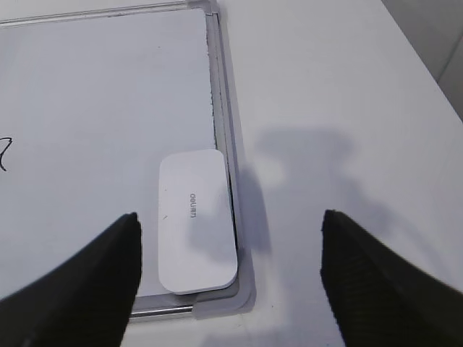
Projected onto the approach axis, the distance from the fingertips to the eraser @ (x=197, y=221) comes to 0.146 meters.
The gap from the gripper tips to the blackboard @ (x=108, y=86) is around 0.378 meters.
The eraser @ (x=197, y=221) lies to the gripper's left.
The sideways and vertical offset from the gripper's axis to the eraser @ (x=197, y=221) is 0.025 meters to the left and 0.094 meters down.
